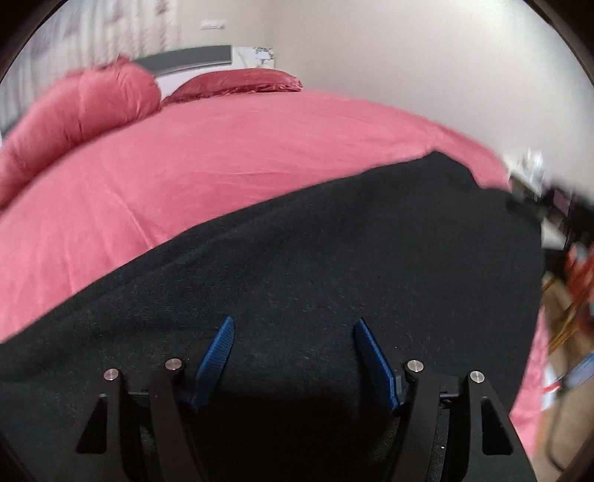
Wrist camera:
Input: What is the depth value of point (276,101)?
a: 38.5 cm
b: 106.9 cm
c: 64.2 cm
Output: c: 64.2 cm
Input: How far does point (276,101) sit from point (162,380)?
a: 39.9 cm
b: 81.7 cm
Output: b: 81.7 cm
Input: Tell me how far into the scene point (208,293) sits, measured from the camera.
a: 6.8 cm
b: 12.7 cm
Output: b: 12.7 cm
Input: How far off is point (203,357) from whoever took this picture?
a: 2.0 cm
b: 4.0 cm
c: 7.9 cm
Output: c: 7.9 cm
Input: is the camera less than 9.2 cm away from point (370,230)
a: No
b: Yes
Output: a: No
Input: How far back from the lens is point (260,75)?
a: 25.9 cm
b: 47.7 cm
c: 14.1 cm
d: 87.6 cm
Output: d: 87.6 cm
